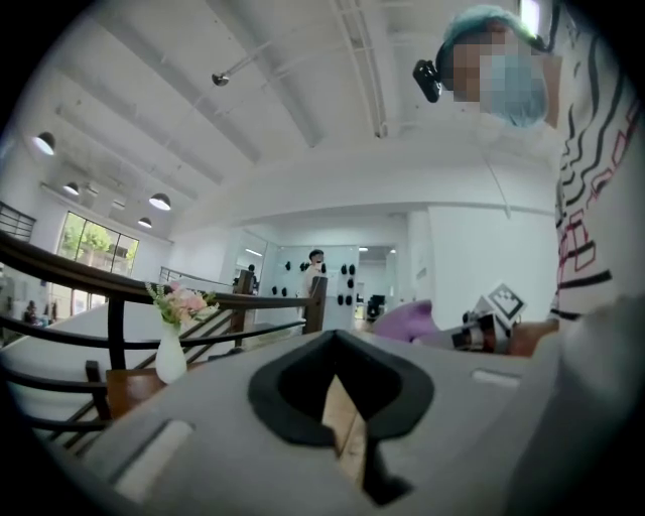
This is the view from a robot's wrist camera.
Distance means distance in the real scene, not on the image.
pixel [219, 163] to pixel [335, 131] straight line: 2.9 metres
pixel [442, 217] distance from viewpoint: 1.6 metres
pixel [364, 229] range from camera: 3.9 metres
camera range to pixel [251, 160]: 2.9 metres
